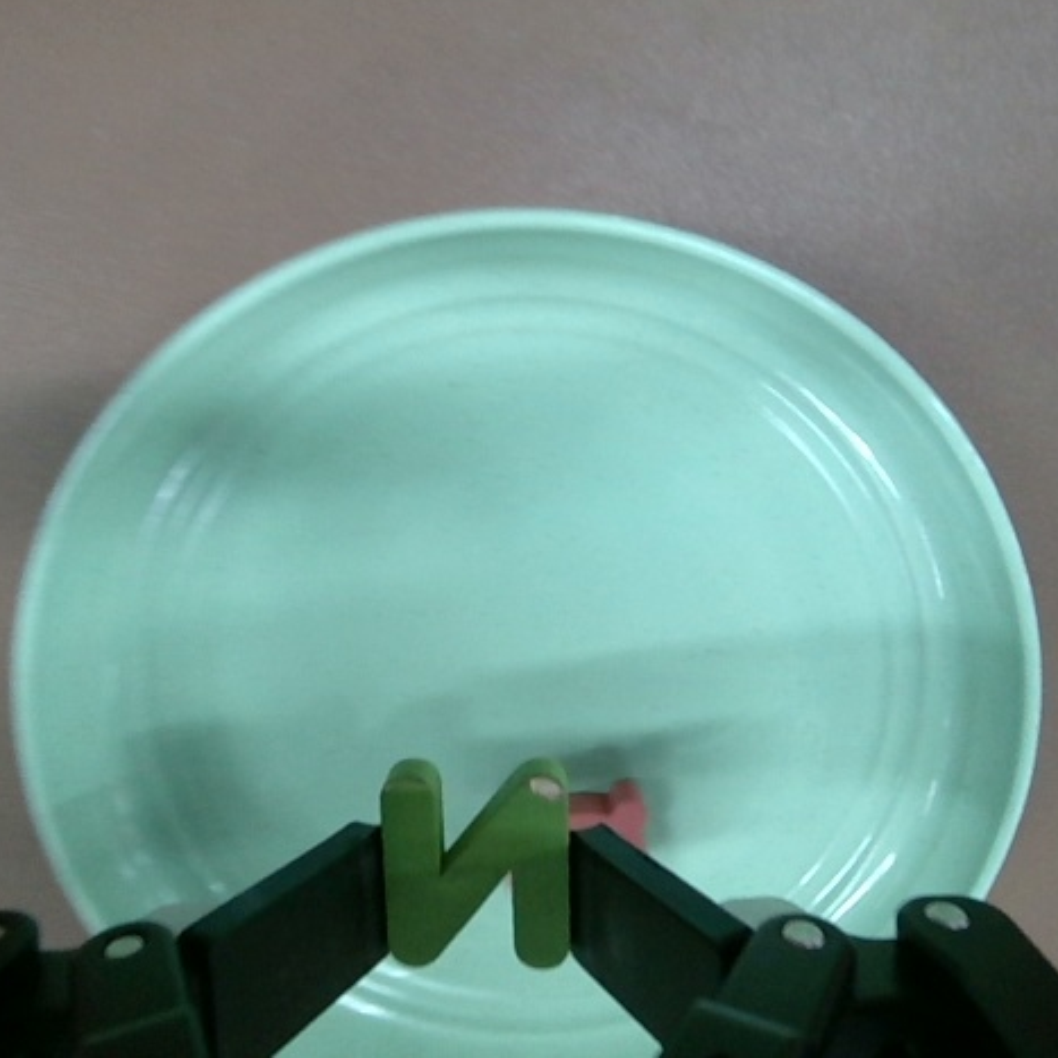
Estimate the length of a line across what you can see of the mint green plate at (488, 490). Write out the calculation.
Real span ≈ 18.9 cm
Opposite edges: (31, 566), (1023, 574)
Apparent span = √((1023 − 31)² + (574 − 566)²) = 992 px
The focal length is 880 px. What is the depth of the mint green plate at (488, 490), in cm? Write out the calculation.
Distance from the camera = focal length × real span ÷ apparent span = 880 × 18.9 ÷ 992 = 16.8 cm
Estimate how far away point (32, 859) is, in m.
0.206
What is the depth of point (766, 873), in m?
0.195
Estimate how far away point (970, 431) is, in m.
0.179
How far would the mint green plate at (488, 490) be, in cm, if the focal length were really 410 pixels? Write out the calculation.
Distance from the camera = focal length × real span ÷ apparent span = 410 × 18.9 ÷ 992 = 7.8 cm
